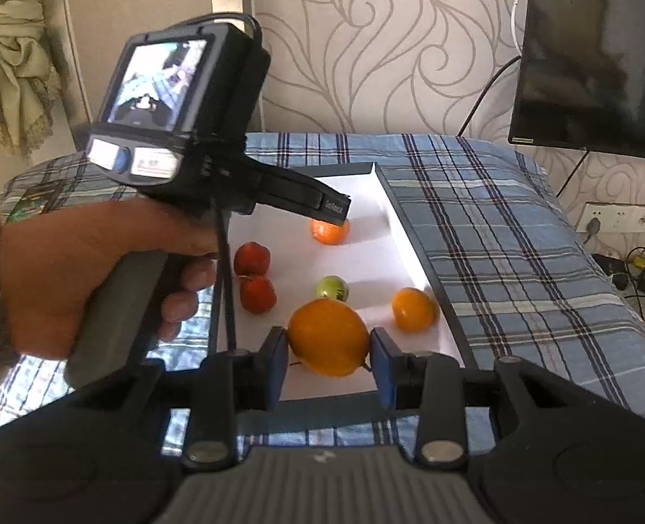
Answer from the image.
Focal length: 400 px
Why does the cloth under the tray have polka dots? It doesn't; the cloth is plaid.
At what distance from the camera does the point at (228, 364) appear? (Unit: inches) 3.5
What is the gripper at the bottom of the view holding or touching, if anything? Its two jaws are closed around a round orange fruit.
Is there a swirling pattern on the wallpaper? Yes, it has swirls.
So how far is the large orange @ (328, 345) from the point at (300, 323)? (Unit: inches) 0.5
